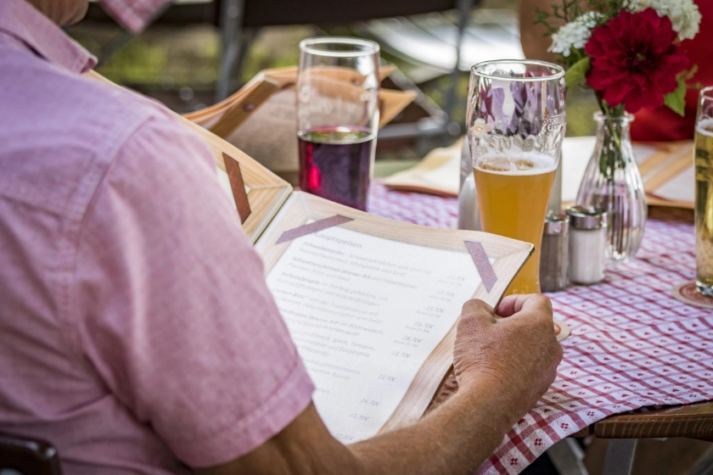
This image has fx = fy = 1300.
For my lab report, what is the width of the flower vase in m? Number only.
0.07

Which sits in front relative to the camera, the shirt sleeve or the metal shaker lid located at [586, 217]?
shirt sleeve

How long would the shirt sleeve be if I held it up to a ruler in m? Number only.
0.23

